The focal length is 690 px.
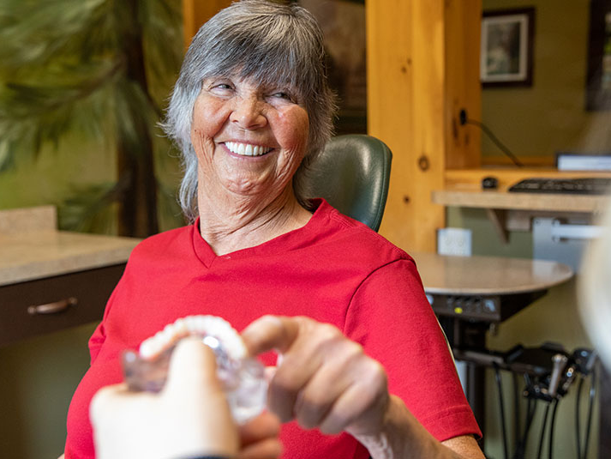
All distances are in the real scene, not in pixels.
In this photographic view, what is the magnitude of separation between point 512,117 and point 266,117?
13.9 ft

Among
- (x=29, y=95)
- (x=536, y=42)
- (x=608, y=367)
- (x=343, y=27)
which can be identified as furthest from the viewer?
(x=536, y=42)

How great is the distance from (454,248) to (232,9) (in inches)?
59.3

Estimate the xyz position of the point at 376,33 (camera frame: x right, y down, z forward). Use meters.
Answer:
(0.26, -0.71, 2.49)

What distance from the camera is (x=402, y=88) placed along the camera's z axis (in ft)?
8.10

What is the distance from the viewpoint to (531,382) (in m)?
1.97

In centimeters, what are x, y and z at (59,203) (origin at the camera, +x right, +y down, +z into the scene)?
(-90, -9, 253)

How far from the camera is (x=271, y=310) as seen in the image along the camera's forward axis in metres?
1.04

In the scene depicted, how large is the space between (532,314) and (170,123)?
151 centimetres

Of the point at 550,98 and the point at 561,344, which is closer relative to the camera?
the point at 561,344

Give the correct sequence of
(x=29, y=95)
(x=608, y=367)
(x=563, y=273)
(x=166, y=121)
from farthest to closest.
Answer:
(x=29, y=95)
(x=563, y=273)
(x=166, y=121)
(x=608, y=367)

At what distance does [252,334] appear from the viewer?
53 centimetres

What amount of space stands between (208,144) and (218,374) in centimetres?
79

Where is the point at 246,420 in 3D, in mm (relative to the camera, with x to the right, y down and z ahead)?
(-41, 132, 478)

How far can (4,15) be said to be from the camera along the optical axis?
228cm

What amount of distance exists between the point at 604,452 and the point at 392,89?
2028mm

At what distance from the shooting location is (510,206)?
2093 millimetres

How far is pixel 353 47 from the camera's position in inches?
143

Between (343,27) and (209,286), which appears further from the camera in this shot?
(343,27)

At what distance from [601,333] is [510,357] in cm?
172

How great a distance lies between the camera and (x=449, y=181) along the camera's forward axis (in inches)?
96.1

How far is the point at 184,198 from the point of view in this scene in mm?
1436

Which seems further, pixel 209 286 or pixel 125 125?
pixel 125 125
